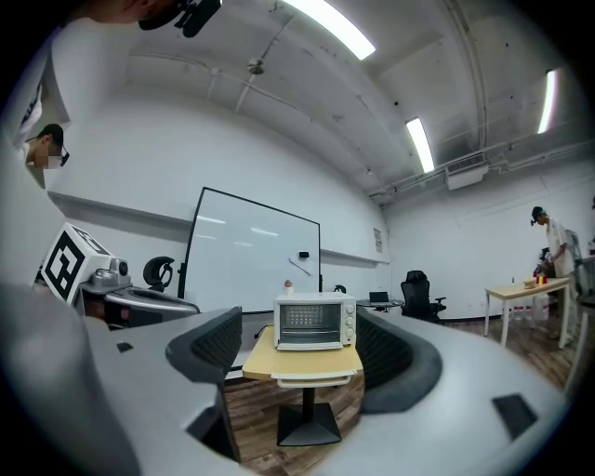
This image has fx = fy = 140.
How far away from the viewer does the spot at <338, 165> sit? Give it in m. 2.295 m
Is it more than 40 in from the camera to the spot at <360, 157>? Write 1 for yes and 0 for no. 1
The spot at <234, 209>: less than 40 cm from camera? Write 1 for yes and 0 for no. 0
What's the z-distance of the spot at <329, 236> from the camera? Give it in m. 1.839 m
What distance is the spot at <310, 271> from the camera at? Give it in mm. 1338 mm
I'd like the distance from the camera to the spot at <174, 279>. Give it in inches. 33.8 in
